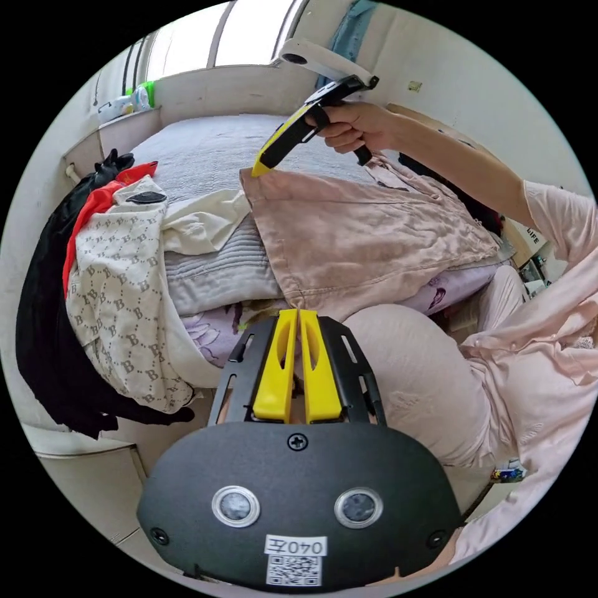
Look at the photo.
Checking: how far is the surface at (260, 262) from my camera right now?
1: 122 millimetres
2: 205 millimetres
2
the surface at (292, 212) or the surface at (177, 235) nearer to camera
1: the surface at (292, 212)
2: the surface at (177, 235)
2
How far is the surface at (192, 266) from where the picture was taken?
1: 363 millimetres
2: 189 millimetres
2
Roughly how far is the surface at (228, 218) from the surface at (260, 262) in the actual scene?
1: 86 millimetres
2: 129 millimetres
1
Estimate the camera's range to the surface at (367, 169).
1: 492 millimetres
2: 268 millimetres
1
Which is closest to the camera between the surface at (228, 218) and the surface at (403, 170)?
1: the surface at (228, 218)
2: the surface at (403, 170)
1
Measure how far the surface at (177, 235) and the surface at (367, 169) are from each other.
1: 1244 millimetres
2: 640 millimetres
2
